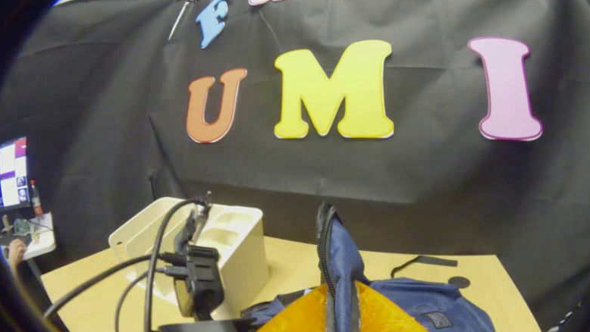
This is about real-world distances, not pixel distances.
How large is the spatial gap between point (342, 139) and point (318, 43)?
1.140 feet

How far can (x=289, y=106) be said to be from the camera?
29.13 inches

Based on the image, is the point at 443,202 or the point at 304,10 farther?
the point at 304,10

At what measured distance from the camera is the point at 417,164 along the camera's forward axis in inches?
21.69

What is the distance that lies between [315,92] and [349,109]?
0.403 ft

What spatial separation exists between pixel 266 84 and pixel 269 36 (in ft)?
0.664

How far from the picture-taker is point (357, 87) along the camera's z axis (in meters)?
0.625

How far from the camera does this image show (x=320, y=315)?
9.4 centimetres

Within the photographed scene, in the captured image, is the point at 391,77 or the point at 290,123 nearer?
the point at 391,77

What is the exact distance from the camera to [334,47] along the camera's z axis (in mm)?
650

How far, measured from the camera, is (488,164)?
45.4cm

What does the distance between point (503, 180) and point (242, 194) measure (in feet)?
2.569

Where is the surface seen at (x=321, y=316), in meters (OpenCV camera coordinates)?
(0.009, 0.076, 0.093)

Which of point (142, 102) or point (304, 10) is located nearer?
point (304, 10)

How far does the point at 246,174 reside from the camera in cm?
82.8

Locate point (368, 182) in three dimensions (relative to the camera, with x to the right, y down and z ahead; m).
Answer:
(0.190, 0.045, 0.622)

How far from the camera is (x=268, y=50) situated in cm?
75.5

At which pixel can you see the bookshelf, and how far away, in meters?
[239,240], 0.427 meters
